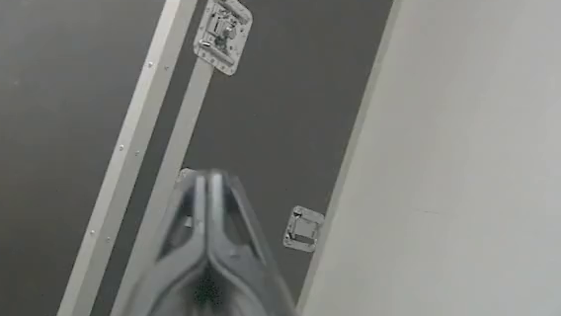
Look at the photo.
Need the closer of pixel 21,304 and pixel 559,76 to the camera.

Pixel 21,304.

Pixel 75,88 or pixel 455,214, farther from camera?

Pixel 455,214.

Say whether pixel 394,120 is located less than 600 millimeters from the camera that shot this.

No.

For this image, determine the depth of pixel 364,179. Report lengths in millimetres. Roughly is fine.

1315 millimeters.

What's the camera depth reading for pixel 411,272 (millimetres)? Roughly is fine.

1189 millimeters.

